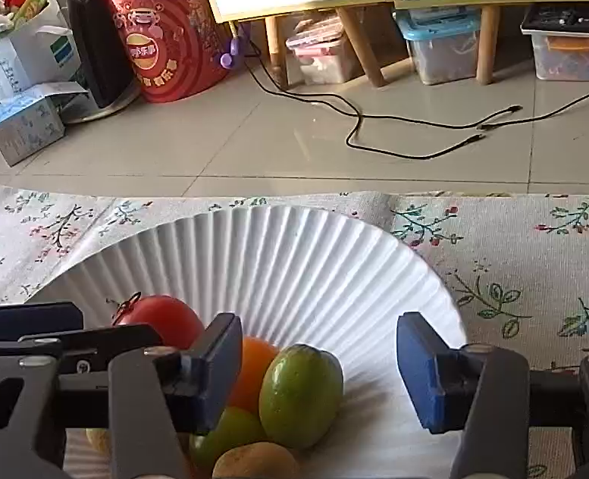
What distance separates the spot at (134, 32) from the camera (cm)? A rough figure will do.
123 centimeters.
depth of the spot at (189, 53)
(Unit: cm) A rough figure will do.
127 centimeters.
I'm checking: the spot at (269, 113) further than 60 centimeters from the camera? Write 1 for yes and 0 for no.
1
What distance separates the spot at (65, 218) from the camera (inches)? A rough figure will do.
15 inches.
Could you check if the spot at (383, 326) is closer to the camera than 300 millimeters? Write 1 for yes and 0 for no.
1
